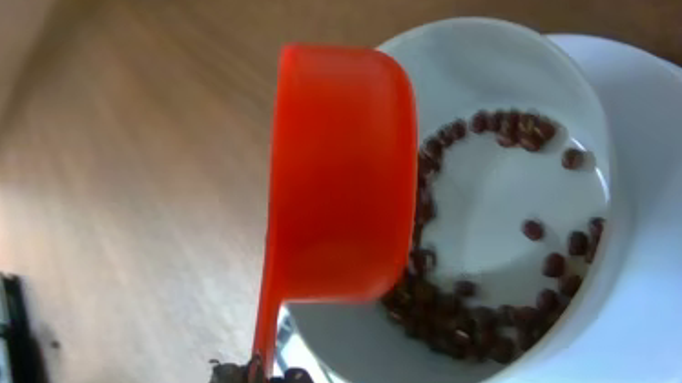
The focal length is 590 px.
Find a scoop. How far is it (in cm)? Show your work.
Position in the image: (343, 172)
Edges: (268, 205), (412, 218)
Size in the image = √((412 - 268)² + (218 - 205)²) = 145 px
Physical size ≈ 2.6 cm
Depth = focal length · physical size / size in the image = 590 · 2.6 / 145 = 10.6 cm
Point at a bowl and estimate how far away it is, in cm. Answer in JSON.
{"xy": [495, 70], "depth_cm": 20.0}
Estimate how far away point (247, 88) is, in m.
0.430
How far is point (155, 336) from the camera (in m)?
0.423
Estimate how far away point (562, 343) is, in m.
0.160
